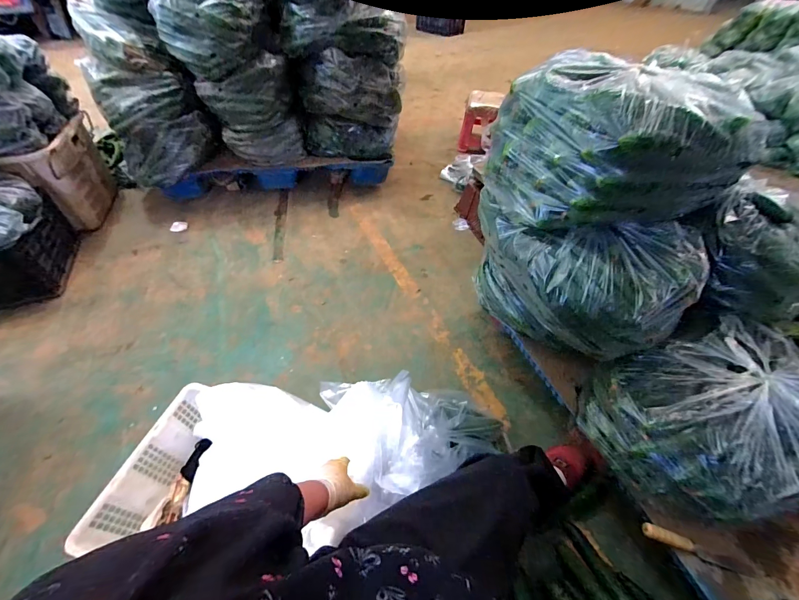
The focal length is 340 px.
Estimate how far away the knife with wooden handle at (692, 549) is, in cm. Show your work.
Edges: (642, 528), (737, 570)
Physical span ≈ 19.7 cm
Span in pixels = √((737 − 642)² + (570 − 528)²) = 104 px
Distance from the camera = focal length × physical span ÷ span in pixels = 340 × 19.7 ÷ 104 = 64.4 cm
